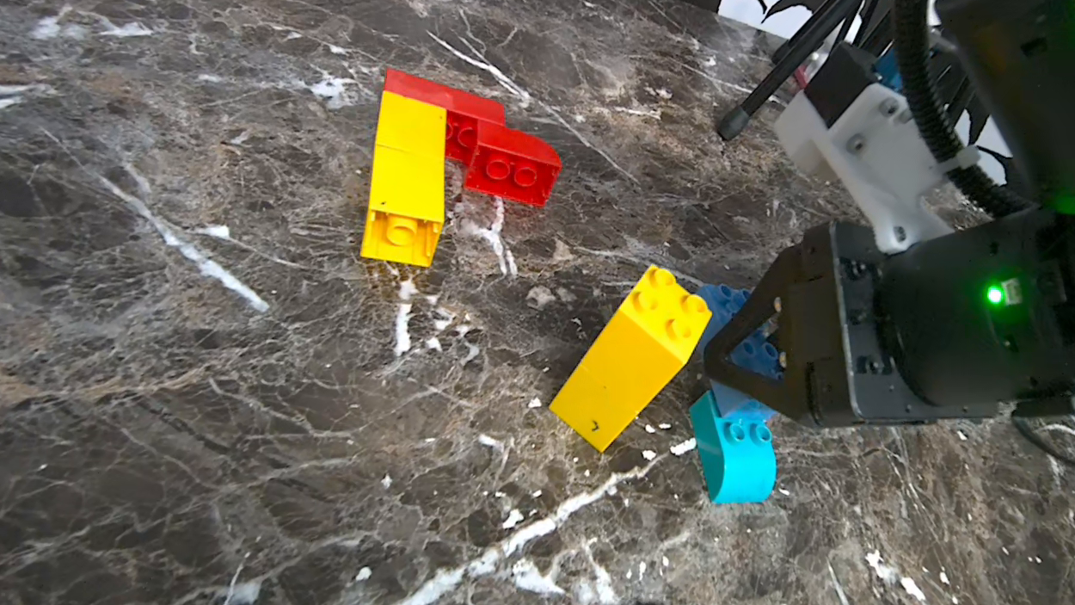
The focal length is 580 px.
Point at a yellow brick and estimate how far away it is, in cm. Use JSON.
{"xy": [637, 354], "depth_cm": 22.3}
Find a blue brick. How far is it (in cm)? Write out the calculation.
Location: (734, 441)
Endpoints: (698, 454), (771, 441)
Span in pixels = √((771 - 698)² + (454 - 441)²) = 74 px
Physical span ≈ 3.7 cm
Depth = focal length × physical span / span in pixels = 580 × 3.7 / 74 = 29.0 cm
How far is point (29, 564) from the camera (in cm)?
16.4
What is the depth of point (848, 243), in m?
0.202
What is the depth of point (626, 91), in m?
0.463
